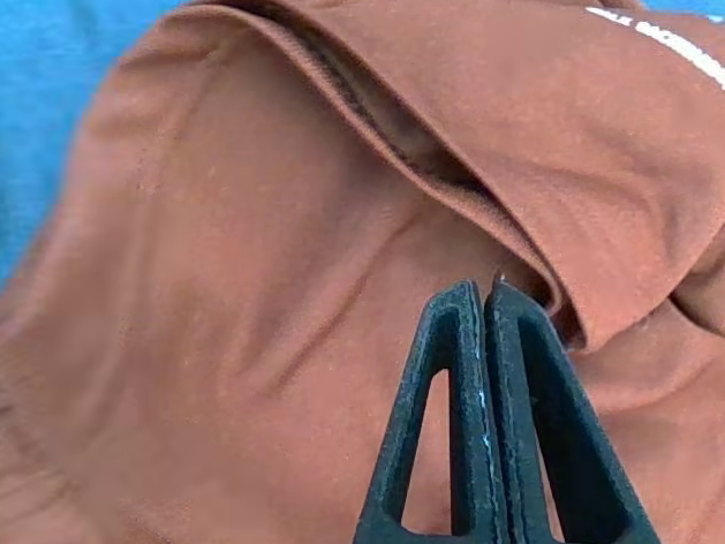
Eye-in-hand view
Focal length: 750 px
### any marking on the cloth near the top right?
Yes, there's white lettering printed on it, partly cut off by the frame edge.

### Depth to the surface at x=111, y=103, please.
Estimated at 19.1 centimeters.

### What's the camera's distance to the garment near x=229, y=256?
Depth: 19.7 centimeters.

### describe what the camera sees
A dark gripper with its fingers together is over a rumpled, folded reddish-brown fabric item lying on a blue surface.

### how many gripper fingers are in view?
two

